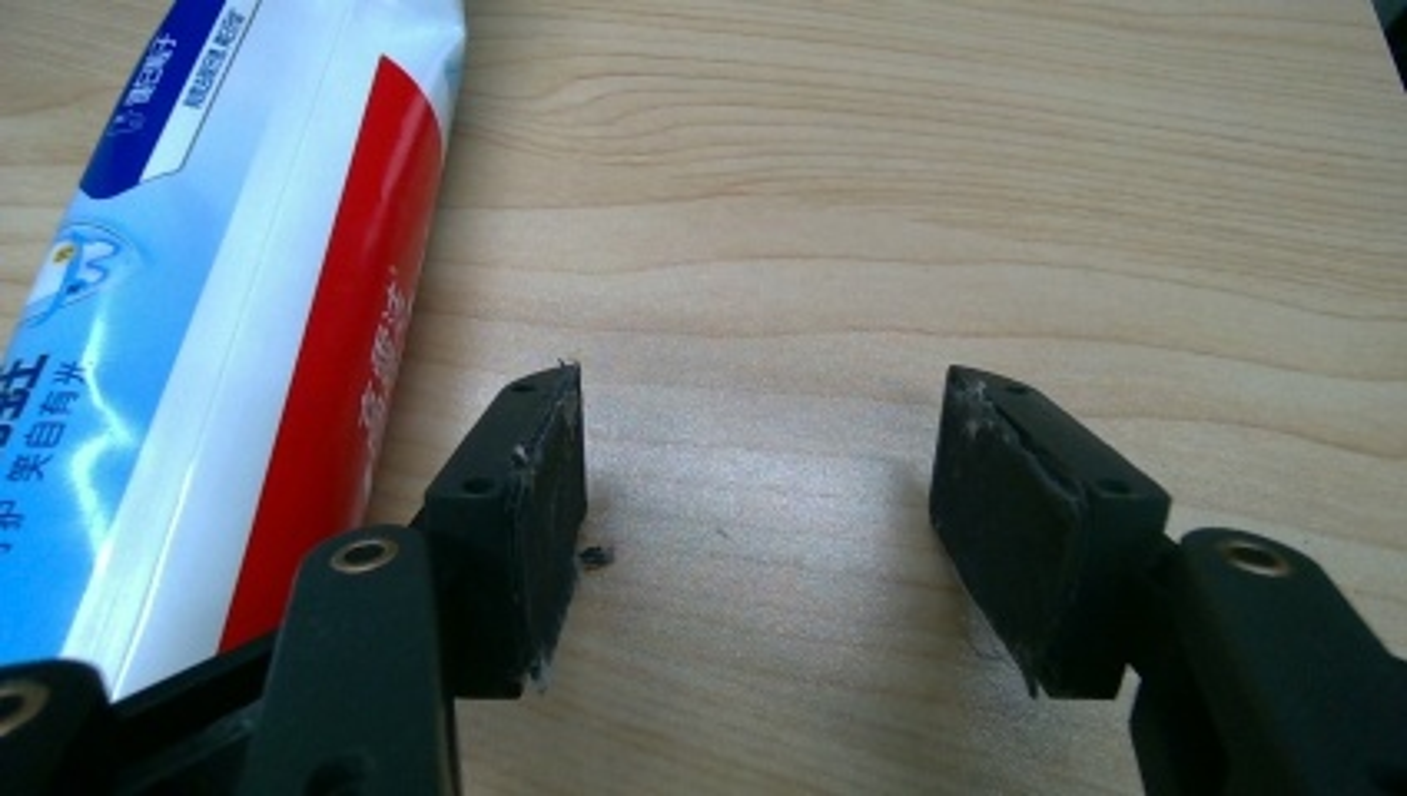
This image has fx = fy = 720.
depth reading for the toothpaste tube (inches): 3.2
